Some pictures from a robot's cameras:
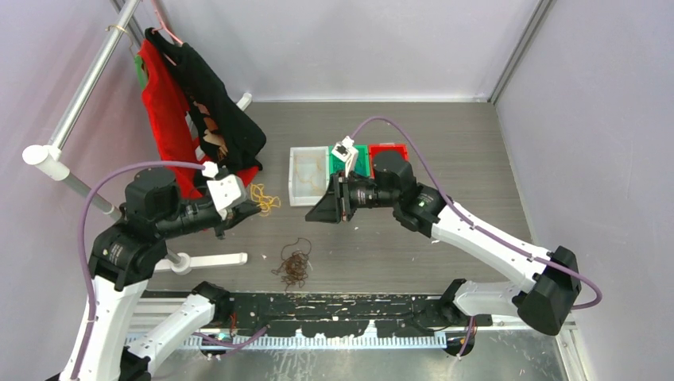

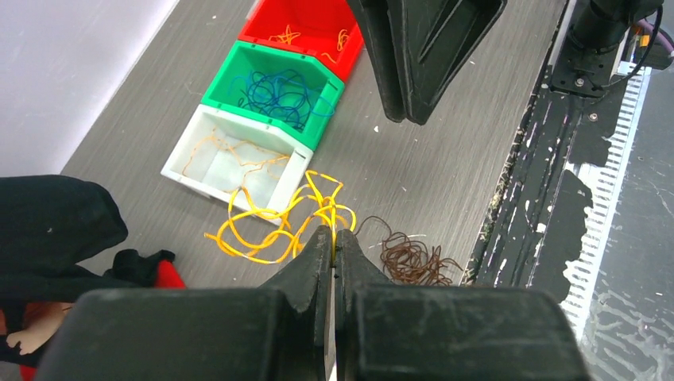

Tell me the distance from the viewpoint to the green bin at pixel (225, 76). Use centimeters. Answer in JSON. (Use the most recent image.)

{"answer_cm": 52.8}

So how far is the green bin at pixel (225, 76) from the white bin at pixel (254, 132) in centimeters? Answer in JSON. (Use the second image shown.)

{"answer_cm": 10.8}

